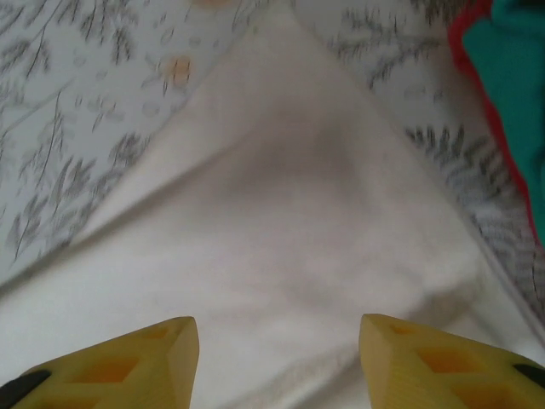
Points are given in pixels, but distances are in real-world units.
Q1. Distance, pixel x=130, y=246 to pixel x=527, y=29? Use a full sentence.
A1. Measured point to point, pixel x=130, y=246 and pixel x=527, y=29 are 171 mm apart.

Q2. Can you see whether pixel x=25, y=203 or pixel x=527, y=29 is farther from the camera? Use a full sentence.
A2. Of pixel x=25, y=203 and pixel x=527, y=29, the one sitting further away is pixel x=25, y=203.

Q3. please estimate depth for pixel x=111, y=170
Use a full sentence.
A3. From the viewpoint of this photo, pixel x=111, y=170 is 166 mm away.

